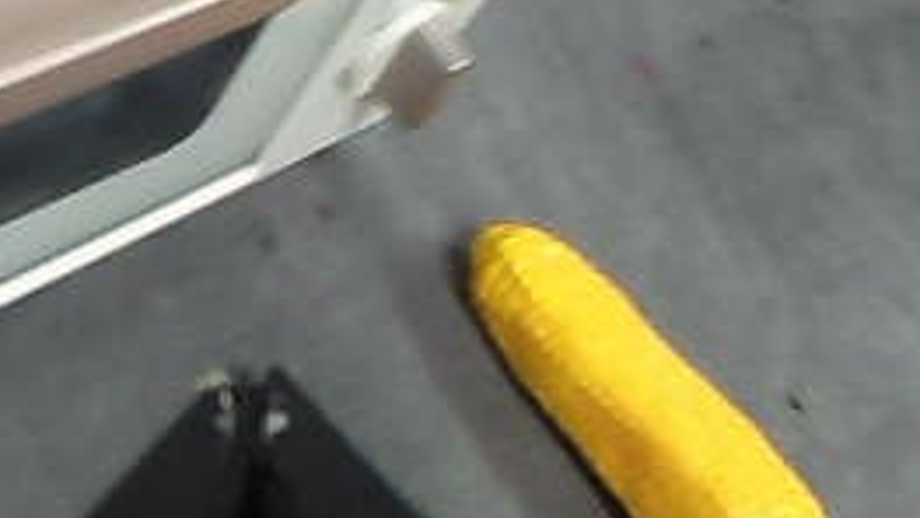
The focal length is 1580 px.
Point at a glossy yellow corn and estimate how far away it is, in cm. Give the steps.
Location: (718, 502)
Endpoints: (590, 465), (698, 375)
Span in the image = √((698 - 590)² + (465 - 375)²) = 141 px
Real span ≈ 4.0 cm
Distance from the camera = focal length × real span / span in the image = 1580 × 4.0 / 141 = 44.8 cm
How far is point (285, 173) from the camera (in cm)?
49.5
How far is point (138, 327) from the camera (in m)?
0.44
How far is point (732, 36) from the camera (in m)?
0.61
